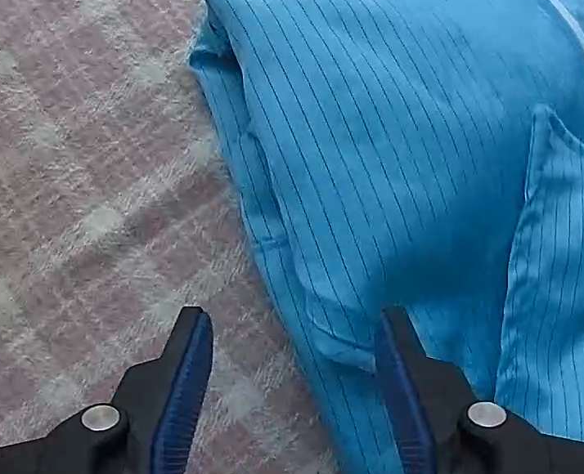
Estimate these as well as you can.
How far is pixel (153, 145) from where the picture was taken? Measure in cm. Approximately 19.6 cm
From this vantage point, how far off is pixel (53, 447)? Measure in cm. Approximately 7.2 cm
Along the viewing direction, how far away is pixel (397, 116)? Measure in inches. Approximately 7.0 in
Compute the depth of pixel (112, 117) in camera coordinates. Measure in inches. Approximately 7.6 in
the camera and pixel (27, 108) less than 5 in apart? Nope
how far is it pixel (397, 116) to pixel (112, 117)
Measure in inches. Approximately 4.5 in
